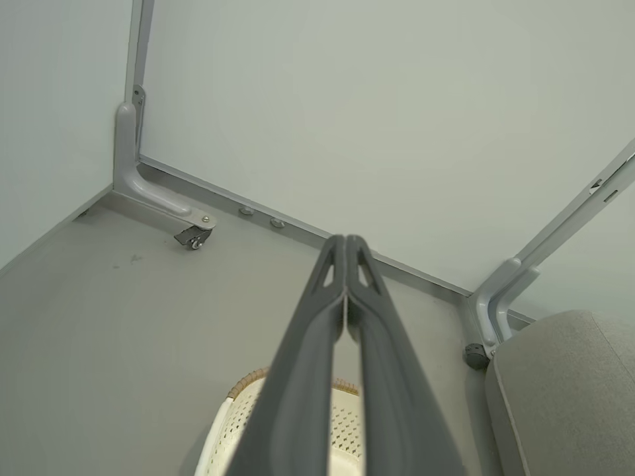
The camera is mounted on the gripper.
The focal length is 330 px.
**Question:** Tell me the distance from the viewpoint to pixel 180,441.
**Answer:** 46.0 centimeters.

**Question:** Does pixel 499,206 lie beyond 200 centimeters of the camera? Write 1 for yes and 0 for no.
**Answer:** 0

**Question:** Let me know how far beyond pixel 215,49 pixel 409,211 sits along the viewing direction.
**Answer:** 16.5 centimeters.

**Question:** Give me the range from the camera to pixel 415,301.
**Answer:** 87.2 centimeters.

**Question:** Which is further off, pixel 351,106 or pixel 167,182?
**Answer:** Pixel 167,182.

